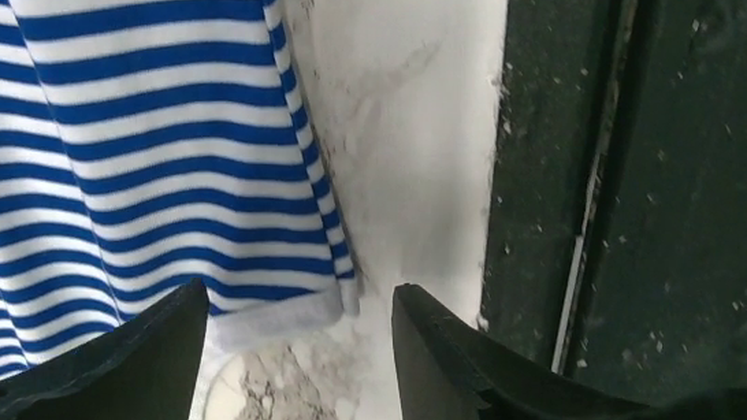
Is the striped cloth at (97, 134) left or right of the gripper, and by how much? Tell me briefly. Something like 2.1 in left.
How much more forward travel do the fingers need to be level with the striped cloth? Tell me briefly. The striped cloth: 1.1 in.
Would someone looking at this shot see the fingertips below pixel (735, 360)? No.
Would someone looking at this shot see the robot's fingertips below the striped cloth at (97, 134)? Yes.
